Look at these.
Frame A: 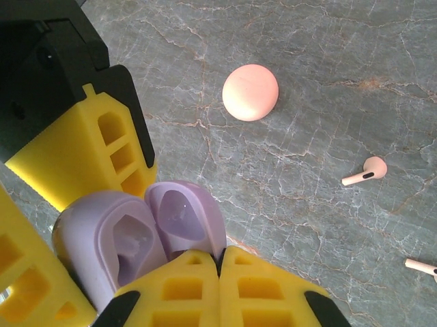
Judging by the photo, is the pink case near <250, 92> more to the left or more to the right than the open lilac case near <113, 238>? right
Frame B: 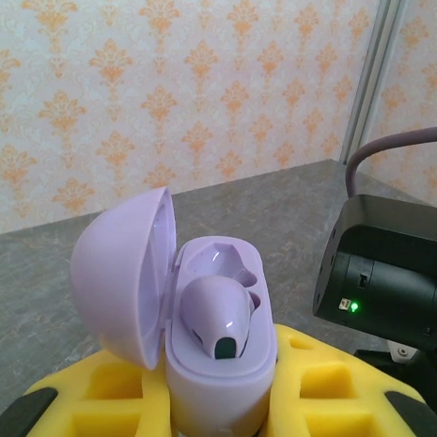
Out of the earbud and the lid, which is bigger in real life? lid
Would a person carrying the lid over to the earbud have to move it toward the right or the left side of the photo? right
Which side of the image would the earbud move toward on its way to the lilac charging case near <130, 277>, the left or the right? left
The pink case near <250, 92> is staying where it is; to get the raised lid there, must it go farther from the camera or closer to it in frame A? farther
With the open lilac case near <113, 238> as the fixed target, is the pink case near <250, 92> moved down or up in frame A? down
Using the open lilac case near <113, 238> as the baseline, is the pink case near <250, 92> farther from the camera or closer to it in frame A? farther
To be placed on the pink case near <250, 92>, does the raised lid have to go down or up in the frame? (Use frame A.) up
